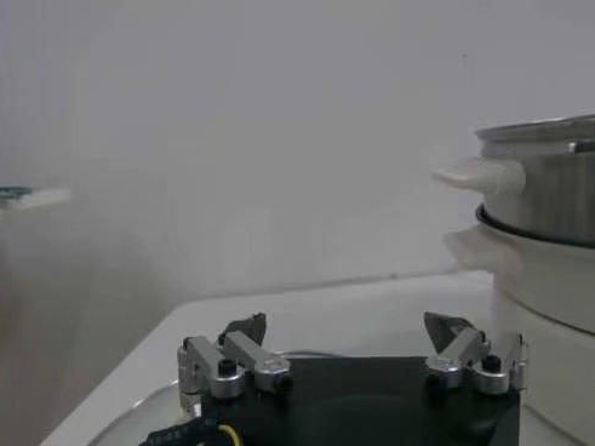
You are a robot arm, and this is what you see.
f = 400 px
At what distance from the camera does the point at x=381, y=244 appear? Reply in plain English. By my estimate, the point at x=381, y=244 is 0.630 meters from the camera.
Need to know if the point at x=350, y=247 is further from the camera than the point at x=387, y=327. yes
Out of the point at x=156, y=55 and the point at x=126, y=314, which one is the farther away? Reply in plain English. Of the point at x=156, y=55 and the point at x=126, y=314, the camera is farther from the point at x=126, y=314.
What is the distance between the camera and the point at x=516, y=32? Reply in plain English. The point at x=516, y=32 sits 0.545 meters from the camera.
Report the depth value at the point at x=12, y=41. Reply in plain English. The camera's distance to the point at x=12, y=41 comes out to 0.616 meters.
